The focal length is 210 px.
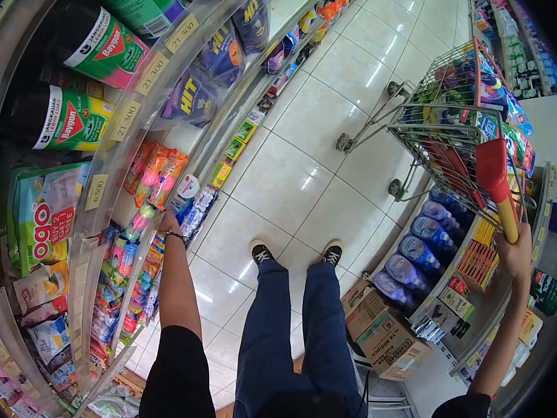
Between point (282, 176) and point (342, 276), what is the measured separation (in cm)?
70.4

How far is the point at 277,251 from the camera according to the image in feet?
3.858

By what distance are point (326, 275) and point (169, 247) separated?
83.0 centimetres

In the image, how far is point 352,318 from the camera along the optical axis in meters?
1.068

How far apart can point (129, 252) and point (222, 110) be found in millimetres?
434

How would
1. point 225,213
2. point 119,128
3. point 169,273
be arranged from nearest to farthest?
point 119,128 → point 169,273 → point 225,213

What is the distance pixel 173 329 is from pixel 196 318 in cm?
7.0

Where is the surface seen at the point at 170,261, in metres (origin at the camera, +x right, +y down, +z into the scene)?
(-0.246, 0.123, 0.435)

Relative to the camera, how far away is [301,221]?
1185 mm

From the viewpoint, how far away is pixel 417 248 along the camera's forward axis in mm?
945

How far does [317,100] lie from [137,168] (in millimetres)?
966

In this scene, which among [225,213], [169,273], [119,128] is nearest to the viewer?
[119,128]

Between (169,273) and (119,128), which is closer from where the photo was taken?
(119,128)

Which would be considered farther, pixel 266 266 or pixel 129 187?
pixel 266 266

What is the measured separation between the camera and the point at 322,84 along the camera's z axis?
3.363ft

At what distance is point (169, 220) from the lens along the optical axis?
0.582 m

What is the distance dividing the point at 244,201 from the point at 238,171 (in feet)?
0.538

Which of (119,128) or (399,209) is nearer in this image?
(119,128)

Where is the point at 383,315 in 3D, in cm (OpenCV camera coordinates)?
(53.5, 52.7, 88.3)

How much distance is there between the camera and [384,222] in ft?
3.884

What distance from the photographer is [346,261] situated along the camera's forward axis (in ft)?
4.019

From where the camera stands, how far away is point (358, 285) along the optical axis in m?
1.196

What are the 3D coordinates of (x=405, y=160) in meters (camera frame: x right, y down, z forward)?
(0.796, -0.293, 1.138)
